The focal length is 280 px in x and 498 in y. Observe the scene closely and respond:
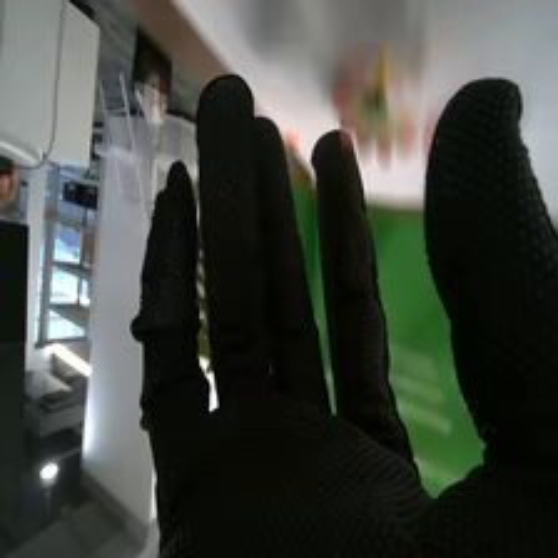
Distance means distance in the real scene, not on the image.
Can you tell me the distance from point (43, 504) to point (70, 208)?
7.118 feet

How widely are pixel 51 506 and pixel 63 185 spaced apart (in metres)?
2.419

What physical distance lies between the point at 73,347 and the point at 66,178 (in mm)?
1344

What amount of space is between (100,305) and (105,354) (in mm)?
303

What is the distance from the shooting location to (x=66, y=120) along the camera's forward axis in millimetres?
1715

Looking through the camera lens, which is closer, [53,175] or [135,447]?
[135,447]

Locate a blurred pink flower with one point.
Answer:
[379,105]

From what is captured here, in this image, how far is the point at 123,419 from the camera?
283.8 centimetres

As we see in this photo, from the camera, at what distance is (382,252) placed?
1.103 m

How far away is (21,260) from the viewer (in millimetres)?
672

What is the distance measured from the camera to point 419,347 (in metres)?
1.053

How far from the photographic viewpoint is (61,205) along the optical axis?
3906 millimetres

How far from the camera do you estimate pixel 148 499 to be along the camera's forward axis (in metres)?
2.728

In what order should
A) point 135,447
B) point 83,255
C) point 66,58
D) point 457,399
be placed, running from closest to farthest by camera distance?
point 457,399
point 66,58
point 135,447
point 83,255

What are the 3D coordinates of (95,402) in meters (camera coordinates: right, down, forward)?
(-1.968, 0.747, 2.956)

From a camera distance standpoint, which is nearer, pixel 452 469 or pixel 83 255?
pixel 452 469

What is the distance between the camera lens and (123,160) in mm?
2755

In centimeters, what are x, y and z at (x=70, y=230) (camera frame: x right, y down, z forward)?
(-290.7, -36.2, 384.8)
